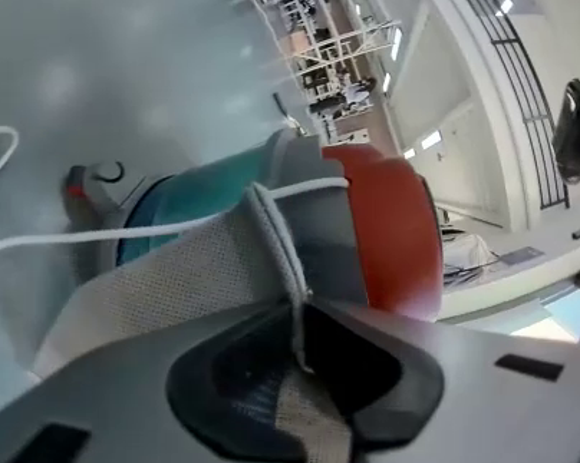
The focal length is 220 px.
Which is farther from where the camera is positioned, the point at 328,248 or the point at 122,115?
the point at 122,115

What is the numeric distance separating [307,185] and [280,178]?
0.023 metres

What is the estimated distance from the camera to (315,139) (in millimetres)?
187

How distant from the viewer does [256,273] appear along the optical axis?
0.356 feet

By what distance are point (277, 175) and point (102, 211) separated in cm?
25.9

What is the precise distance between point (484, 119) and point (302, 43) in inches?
111.39

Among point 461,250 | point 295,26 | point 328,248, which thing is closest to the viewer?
point 328,248

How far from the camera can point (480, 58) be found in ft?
5.603

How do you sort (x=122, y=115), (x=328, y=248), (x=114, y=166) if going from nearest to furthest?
(x=328, y=248) → (x=114, y=166) → (x=122, y=115)

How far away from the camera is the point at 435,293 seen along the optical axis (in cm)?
15.1

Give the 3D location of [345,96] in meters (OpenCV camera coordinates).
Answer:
(1.108, -2.672, 3.722)

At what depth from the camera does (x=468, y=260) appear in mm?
1505

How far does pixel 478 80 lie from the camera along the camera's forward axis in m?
1.815

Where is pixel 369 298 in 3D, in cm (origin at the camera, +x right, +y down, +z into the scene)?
(5.7, 5.0, 15.2)

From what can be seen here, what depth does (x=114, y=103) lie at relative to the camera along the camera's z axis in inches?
11.99

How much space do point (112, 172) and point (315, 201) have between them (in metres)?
0.282

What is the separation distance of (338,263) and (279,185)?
0.230ft

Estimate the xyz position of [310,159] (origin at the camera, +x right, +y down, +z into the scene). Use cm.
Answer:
(1.7, -5.9, 17.2)

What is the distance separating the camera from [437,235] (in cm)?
14.6

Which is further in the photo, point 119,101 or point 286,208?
point 119,101

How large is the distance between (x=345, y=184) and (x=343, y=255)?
5.3 cm

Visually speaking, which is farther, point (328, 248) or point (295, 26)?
point (295, 26)

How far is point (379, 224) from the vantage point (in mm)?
150
